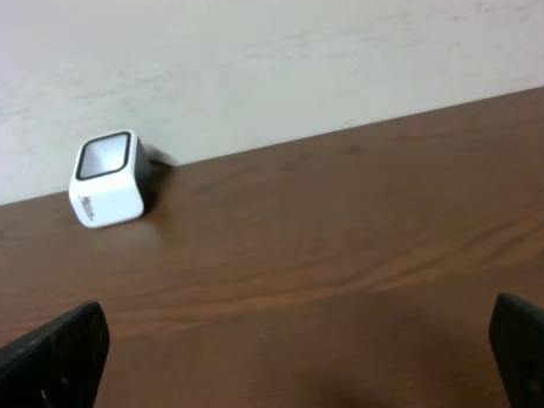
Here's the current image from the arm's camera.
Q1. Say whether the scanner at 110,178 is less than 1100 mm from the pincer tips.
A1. yep

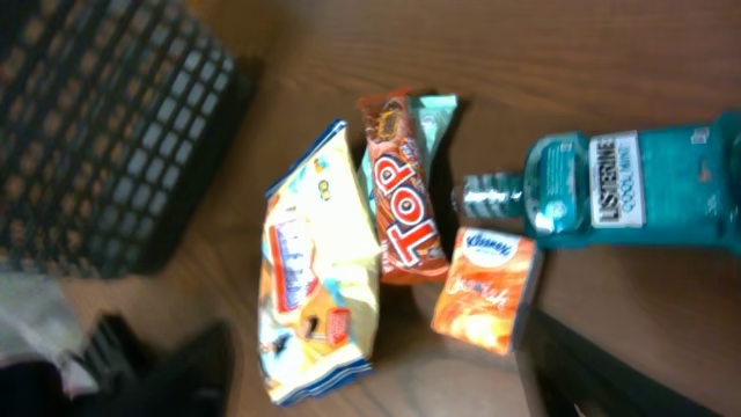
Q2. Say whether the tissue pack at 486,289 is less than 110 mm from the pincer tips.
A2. nope

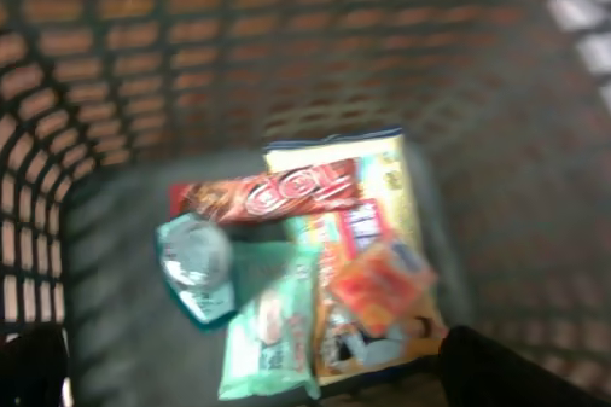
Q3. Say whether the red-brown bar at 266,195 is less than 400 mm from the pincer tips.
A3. yep

